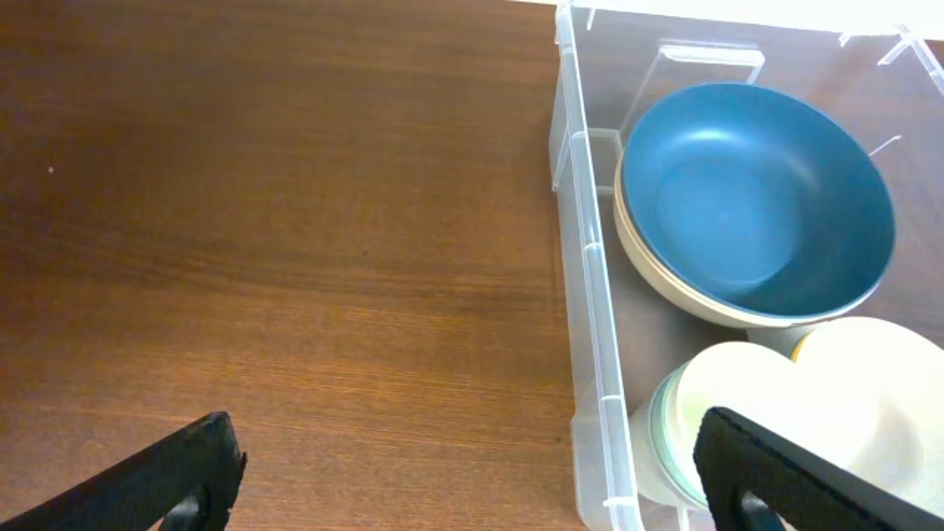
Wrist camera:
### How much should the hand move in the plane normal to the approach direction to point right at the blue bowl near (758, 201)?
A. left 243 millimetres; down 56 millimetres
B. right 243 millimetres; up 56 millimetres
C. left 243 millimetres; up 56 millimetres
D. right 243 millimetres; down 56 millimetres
D

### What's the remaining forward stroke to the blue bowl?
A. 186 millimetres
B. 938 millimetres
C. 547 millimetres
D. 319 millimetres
D

